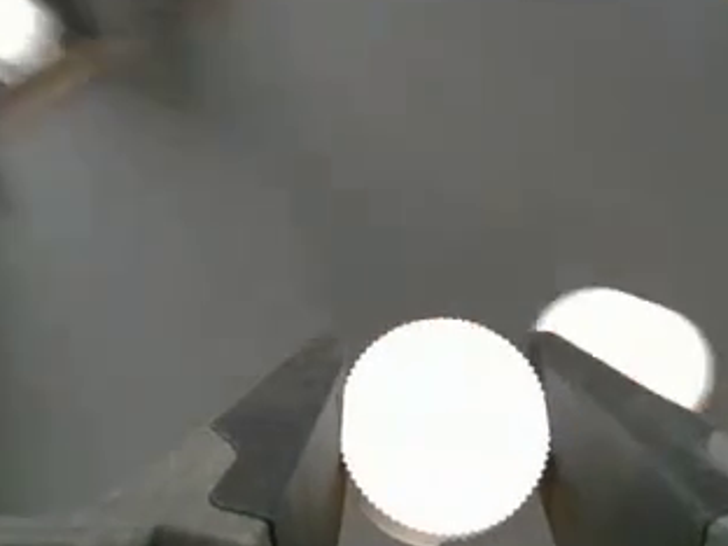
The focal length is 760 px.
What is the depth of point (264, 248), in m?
0.40
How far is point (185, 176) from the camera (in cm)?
44.7
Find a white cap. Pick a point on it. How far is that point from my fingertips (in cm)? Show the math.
Where the fingertips would meet: at (445, 375), depth ≈ 11.0 cm
White cap: at (444, 397), depth ≈ 9.0 cm
Ahead = object depth - fingertip depth = 9.0 - 11.0 = -2.0 cm
Right of the fingertips ≈ -0.2 cm
Down from the fingertips ≈ -0.1 cm
Straight-line distance = sqrt(ahead^2 + right^2 + down^2) = sqrt((-2.0)^2 + (-0.2)^2 + (-0.1)^2) = 2.0 cm
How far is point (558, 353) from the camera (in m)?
0.10
